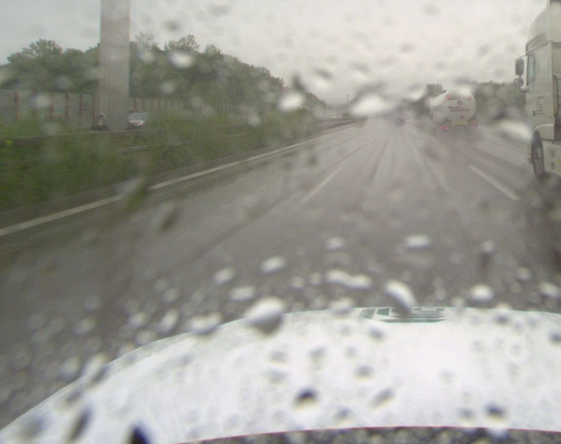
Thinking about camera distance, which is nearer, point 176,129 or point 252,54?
point 176,129

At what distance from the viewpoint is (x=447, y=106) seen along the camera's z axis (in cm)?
3356

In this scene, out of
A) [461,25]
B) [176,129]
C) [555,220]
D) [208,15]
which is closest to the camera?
[555,220]

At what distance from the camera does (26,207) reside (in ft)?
33.5

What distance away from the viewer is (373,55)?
1419 centimetres

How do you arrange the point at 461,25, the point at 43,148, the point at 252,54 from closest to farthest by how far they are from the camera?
the point at 43,148, the point at 461,25, the point at 252,54

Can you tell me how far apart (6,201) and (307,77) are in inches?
1099

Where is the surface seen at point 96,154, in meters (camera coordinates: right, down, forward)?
(-3.92, -1.59, 12.66)

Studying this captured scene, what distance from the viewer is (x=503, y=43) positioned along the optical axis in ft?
43.4

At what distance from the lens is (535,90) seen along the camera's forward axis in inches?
406

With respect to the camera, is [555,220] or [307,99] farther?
[307,99]

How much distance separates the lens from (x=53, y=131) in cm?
1273

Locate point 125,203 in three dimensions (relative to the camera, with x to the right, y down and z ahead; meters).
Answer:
(-3.33, -0.54, 13.01)

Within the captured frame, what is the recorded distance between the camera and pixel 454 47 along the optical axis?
13.6m

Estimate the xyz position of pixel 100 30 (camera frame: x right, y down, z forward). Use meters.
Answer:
(-4.90, -5.32, 15.20)

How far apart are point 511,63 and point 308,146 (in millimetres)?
23568

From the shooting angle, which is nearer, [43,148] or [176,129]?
[43,148]

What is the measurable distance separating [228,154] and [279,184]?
55.1 feet

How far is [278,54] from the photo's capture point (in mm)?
35227

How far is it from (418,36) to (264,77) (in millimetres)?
22848

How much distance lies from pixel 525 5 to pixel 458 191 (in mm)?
22433

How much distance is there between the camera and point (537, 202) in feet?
26.9

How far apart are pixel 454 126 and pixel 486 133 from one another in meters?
2.29
